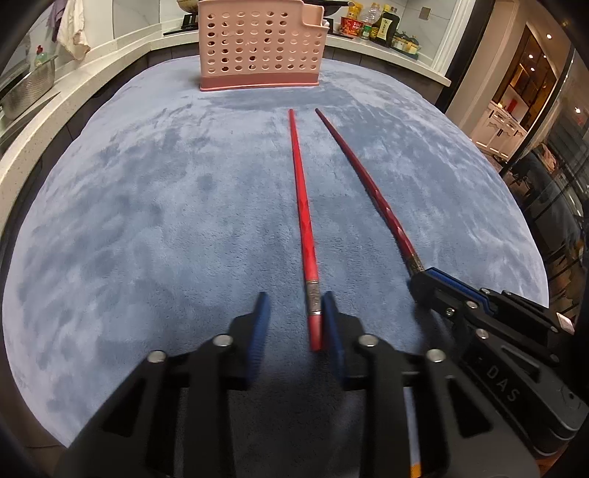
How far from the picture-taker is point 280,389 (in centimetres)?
9.7

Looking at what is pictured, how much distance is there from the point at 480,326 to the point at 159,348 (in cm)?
17.1

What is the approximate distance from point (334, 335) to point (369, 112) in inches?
11.25

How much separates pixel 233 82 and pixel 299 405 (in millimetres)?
361

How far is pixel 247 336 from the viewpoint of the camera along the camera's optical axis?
84 millimetres

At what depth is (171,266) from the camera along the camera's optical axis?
12.2 cm

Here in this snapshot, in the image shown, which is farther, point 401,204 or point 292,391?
point 401,204

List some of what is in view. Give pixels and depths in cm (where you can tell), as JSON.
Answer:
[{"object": "pink perforated utensil basket", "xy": [259, 44]}, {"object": "dark red chopstick", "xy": [368, 183], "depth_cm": 18.1}, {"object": "blue-grey plush mat", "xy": [147, 220], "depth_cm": 13.3}, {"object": "bright red chopstick", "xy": [303, 205], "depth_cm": 15.5}]

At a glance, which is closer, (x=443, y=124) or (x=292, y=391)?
(x=292, y=391)

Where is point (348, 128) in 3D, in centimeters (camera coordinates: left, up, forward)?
(-6.0, 12.3, 22.7)

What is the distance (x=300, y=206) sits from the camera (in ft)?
0.51

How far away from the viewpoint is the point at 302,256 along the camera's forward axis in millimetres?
137

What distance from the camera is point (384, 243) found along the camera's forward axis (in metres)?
0.15

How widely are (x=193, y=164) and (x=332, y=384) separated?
0.610 feet

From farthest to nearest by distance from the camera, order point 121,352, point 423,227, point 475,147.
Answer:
point 475,147 → point 423,227 → point 121,352

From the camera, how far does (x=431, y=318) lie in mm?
127

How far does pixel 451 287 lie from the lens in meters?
0.11

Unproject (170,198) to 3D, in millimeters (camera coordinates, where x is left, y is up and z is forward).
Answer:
(90, 30, 146)
